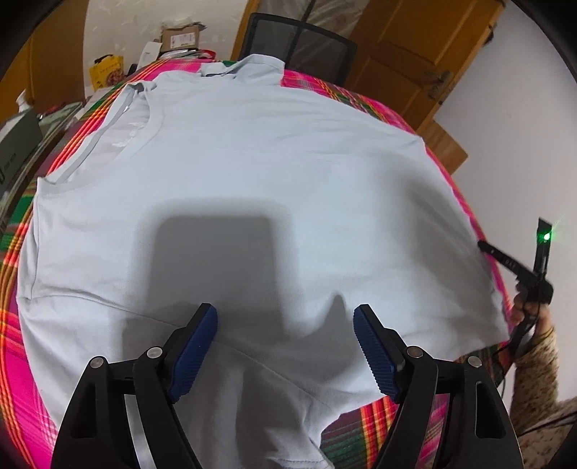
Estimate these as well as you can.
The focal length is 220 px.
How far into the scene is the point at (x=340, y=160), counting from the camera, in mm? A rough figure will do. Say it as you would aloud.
two hundred forty millimetres
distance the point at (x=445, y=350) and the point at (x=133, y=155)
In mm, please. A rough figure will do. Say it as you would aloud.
three hundred forty-one millimetres
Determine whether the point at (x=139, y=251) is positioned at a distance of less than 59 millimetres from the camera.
nope
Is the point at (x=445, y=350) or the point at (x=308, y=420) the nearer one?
the point at (x=308, y=420)
